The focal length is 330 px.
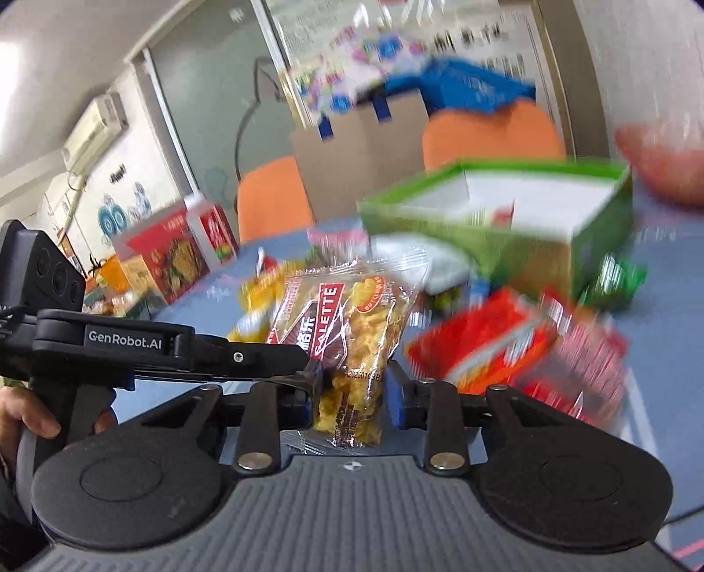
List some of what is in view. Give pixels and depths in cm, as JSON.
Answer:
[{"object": "red carton", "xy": [172, 251], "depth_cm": 53.0}, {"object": "red packet", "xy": [484, 343], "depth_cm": 18.5}]

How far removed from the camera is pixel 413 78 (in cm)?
70.7

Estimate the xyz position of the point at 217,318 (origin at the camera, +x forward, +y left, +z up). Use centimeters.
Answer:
(40.9, 18.6, -4.2)

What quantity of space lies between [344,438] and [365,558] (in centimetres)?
9.4

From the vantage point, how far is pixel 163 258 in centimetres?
51.2

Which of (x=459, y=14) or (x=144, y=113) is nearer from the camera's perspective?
(x=459, y=14)

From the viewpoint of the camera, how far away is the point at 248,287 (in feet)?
1.19

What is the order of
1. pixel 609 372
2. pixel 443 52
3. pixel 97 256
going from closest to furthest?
pixel 609 372, pixel 443 52, pixel 97 256

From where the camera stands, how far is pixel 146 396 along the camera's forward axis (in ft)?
0.96

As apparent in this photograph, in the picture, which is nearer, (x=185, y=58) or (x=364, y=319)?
(x=364, y=319)

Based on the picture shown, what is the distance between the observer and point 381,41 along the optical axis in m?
0.78

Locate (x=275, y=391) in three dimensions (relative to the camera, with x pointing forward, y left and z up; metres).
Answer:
(0.085, 0.022, -0.029)

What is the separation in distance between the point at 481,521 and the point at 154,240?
61.9 centimetres

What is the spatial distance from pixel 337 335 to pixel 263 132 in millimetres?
1286

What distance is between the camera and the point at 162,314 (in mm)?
501

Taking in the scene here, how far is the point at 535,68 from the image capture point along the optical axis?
741mm

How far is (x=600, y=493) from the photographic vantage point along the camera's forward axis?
0.04 metres

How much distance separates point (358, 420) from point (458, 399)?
56 millimetres
